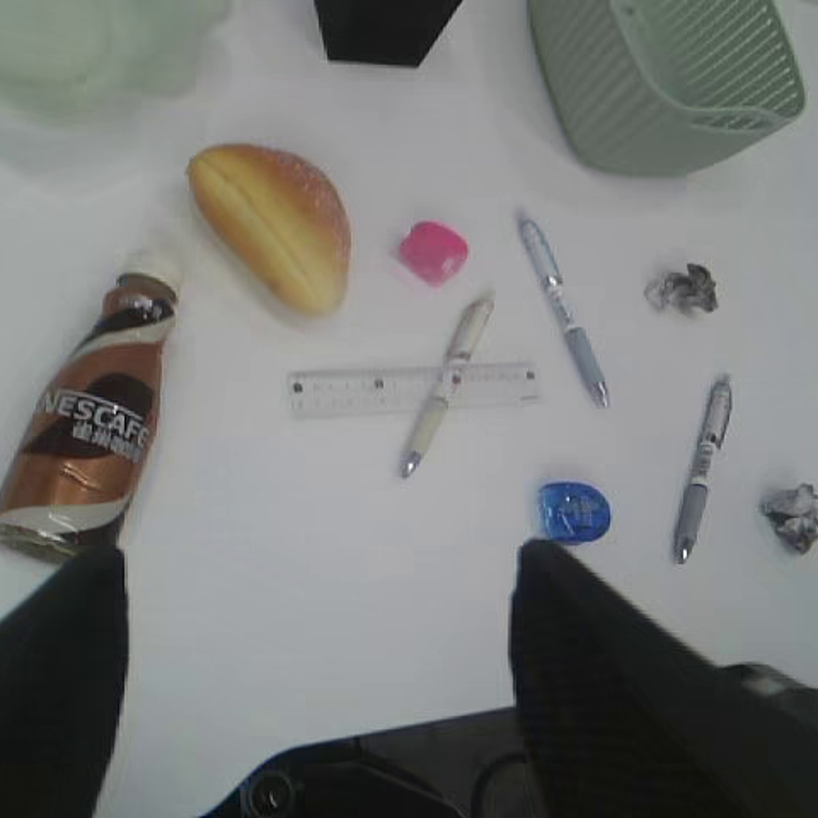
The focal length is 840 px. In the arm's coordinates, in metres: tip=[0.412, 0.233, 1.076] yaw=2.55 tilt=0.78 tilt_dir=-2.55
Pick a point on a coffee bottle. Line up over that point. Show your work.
Coffee bottle: pixel (69, 489)
Spot straight below the gripper: (80, 658)
Offset right in the picture ≈ -0.018 m
Offset up in the picture ≈ 0.068 m
Picture right, in the arm's axes = (cos(yaw), sin(yaw)) = (cos(2.55), sin(2.55)) = (-0.830, 0.558)
Picture up, in the arm's axes = (-sin(yaw), cos(yaw)) = (-0.558, -0.830)
Move = offset right × picture right + offset up × picture up = -0.018 × (-0.830, 0.558) + 0.068 × (-0.558, -0.830) = (-0.023, -0.066) m
Goal = tip + move = (0.412, 0.233) + (-0.023, -0.066) = (0.389, 0.167) m
Length of the move = √((-0.023)² + (-0.066)²) = 0.070 m
Lined up already (within 0.02 m)? 0.070 ≥ 0.02, so no
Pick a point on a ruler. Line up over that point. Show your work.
Ruler: pixel (326, 392)
Spot straight below the gripper: (80, 658)
Offset right in the picture ≈ 0.125 m
Offset up in the picture ≈ 0.148 m
Picture right, in the arm's axes = (cos(yaw), sin(yaw)) = (cos(2.55), sin(2.55)) = (-0.830, 0.558)
Picture up, in the arm's axes = (-sin(yaw), cos(yaw)) = (-0.558, -0.830)
Move = offset right × picture right + offset up × picture up = 0.125 × (-0.830, 0.558) + 0.148 × (-0.558, -0.830) = (-0.186, -0.053) m
Goal = tip + move = (0.412, 0.233) + (-0.186, -0.053) = (0.226, 0.180) m
Length of the move = √((-0.186)² + (-0.053)²) = 0.193 m
Lined up already (within 0.02 m)? 0.193 ≥ 0.02, so no
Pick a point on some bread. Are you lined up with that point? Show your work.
Bread: pixel (264, 200)
Spot straight below the gripper: (80, 658)
Offset right in the picture ≈ 0.069 m
Offset up in the picture ≈ 0.234 m
Picture right, in the arm's axes = (cos(yaw), sin(yaw)) = (cos(2.55), sin(2.55)) = (-0.830, 0.558)
Picture up, in the arm's axes = (-sin(yaw), cos(yaw)) = (-0.558, -0.830)
Move = offset right × picture right + offset up × picture up = 0.069 × (-0.830, 0.558) + 0.234 × (-0.558, -0.830) = (-0.188, -0.156) m
Goal = tip + move = (0.412, 0.233) + (-0.188, -0.156) = (0.224, 0.077) m
Length of the move = √((-0.188)² + (-0.156)²) = 0.244 m
Lined up (within 0.02 m)? 0.244 ≥ 0.02, so no
